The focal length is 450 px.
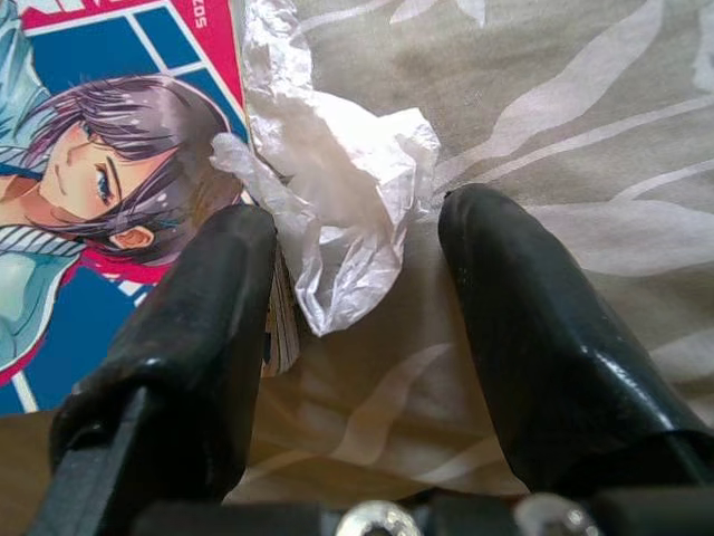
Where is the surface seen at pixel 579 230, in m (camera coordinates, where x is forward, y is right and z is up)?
(0.100, 0.051, 0.008)

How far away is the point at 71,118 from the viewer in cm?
10.6

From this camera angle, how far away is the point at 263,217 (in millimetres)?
94

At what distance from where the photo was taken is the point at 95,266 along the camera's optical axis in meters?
0.097

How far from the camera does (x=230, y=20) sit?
10.7 centimetres

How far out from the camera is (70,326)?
0.094 m

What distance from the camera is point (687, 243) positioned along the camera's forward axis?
94 mm

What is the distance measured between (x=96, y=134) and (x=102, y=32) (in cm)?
2.7

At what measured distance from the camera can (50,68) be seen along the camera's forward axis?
0.355 ft

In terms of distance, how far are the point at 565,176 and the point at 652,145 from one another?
20 millimetres

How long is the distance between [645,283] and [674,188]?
0.85 inches

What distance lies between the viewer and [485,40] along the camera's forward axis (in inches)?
4.10

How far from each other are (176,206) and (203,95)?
27mm

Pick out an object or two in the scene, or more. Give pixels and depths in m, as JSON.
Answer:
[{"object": "crumpled white wrapper", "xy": [336, 190], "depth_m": 0.095}]

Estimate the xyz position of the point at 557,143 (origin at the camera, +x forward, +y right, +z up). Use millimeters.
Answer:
(102, 47, 28)
